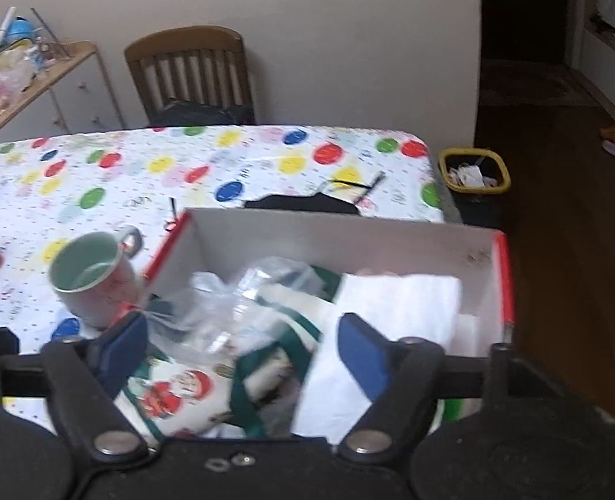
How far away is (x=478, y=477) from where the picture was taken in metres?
0.054

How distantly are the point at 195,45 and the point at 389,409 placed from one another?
1299 millimetres

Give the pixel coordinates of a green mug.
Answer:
(94,276)

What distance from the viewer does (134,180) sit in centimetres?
59.6

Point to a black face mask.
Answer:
(300, 204)

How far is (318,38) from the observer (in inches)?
45.72

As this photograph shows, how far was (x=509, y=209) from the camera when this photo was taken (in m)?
1.516

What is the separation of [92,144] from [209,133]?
0.781 ft

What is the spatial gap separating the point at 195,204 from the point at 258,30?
2.829ft

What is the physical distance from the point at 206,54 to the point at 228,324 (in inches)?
45.11

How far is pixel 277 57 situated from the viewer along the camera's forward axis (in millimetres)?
1216

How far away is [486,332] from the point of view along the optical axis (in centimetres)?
31.0

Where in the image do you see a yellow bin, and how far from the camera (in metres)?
(475, 173), 1.296 metres

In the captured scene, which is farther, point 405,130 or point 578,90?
point 578,90

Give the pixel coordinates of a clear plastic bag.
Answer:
[249, 305]

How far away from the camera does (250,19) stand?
113.3 cm

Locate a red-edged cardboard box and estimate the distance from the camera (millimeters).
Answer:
(504, 270), 282 millimeters

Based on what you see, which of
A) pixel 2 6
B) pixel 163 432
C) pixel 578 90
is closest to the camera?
pixel 163 432

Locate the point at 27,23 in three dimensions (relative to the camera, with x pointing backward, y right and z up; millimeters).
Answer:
(-1081, -943, 779)

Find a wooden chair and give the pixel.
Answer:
(191, 73)

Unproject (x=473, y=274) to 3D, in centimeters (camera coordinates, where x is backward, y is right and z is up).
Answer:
(-34.0, 13.9, -2.2)

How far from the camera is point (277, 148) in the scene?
0.613m

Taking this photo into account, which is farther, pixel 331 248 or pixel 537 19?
pixel 537 19
